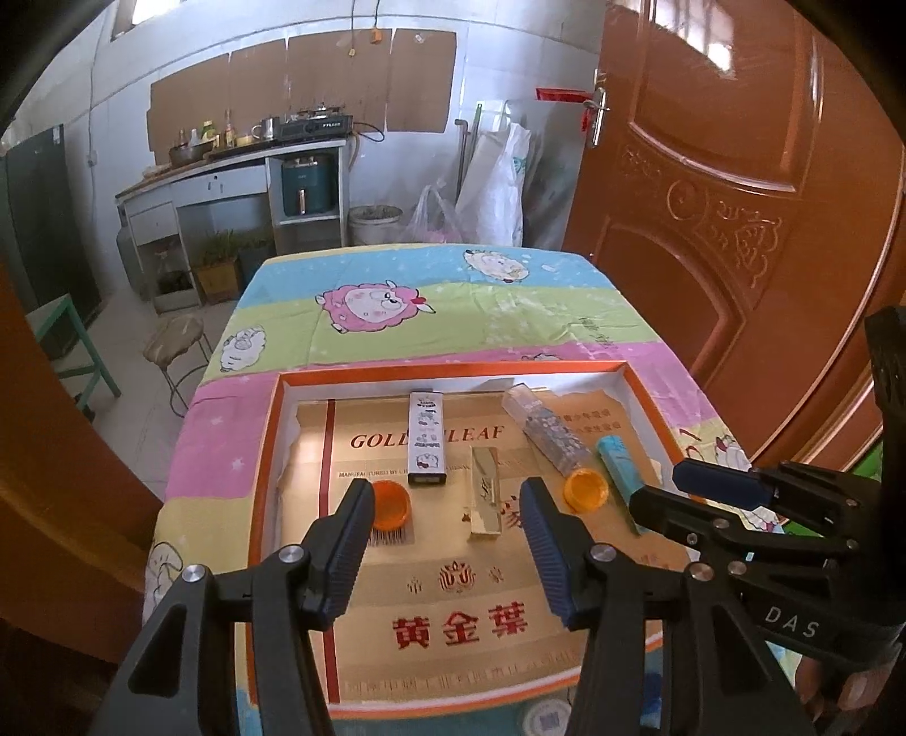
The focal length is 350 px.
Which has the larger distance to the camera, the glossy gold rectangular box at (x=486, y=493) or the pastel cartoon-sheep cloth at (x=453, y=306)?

the pastel cartoon-sheep cloth

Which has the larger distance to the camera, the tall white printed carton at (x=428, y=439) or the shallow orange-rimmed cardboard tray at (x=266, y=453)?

the tall white printed carton

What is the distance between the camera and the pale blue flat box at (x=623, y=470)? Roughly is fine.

23 cm

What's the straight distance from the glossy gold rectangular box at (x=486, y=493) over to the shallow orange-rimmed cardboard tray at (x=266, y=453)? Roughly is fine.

14 cm

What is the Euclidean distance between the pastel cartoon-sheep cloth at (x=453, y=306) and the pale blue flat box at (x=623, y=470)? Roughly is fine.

25 cm

